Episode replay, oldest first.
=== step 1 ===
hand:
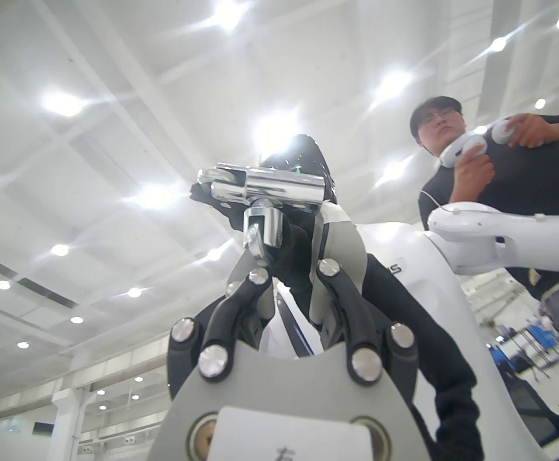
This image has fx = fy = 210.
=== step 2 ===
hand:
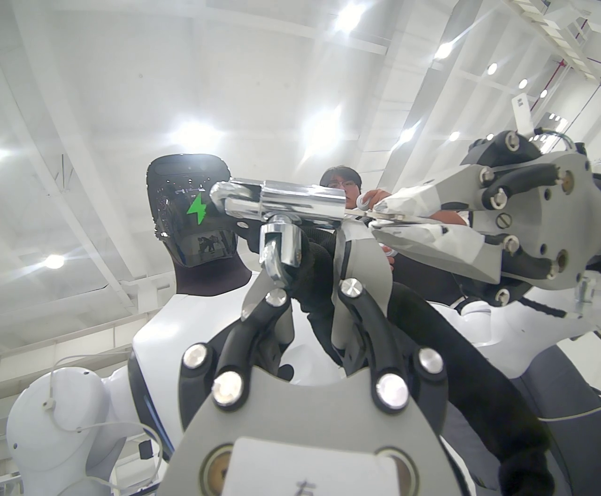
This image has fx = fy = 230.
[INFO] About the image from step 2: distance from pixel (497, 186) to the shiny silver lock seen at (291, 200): 87 mm
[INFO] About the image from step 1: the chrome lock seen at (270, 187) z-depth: 88 mm
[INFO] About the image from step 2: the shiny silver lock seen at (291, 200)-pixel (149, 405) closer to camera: the shiny silver lock seen at (291, 200)
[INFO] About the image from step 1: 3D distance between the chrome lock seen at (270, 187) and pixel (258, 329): 59 mm
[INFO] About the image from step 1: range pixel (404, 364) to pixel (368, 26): 4125 mm
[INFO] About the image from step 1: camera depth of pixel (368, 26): 2848 mm
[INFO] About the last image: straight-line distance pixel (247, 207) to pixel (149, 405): 314 mm
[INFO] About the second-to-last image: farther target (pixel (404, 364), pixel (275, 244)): pixel (275, 244)
